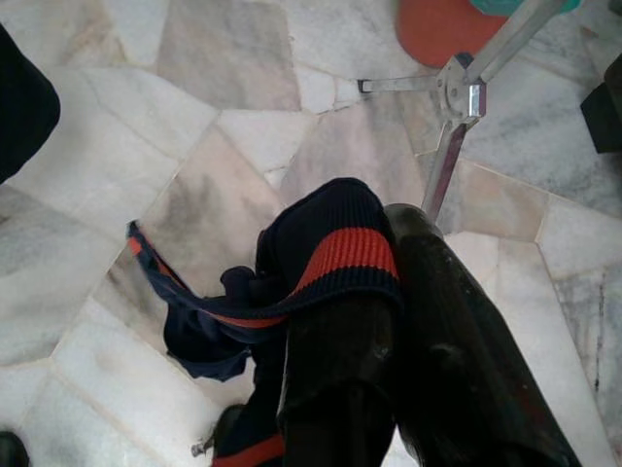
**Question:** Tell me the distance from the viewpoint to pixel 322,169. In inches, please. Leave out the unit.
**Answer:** 29.6

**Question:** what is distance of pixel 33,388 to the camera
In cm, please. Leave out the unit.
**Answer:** 60.3

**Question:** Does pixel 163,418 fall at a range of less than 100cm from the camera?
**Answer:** Yes.

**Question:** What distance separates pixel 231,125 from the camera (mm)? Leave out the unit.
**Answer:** 750

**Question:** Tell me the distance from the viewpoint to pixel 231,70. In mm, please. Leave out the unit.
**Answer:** 778

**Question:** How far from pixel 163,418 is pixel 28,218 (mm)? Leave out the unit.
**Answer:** 401

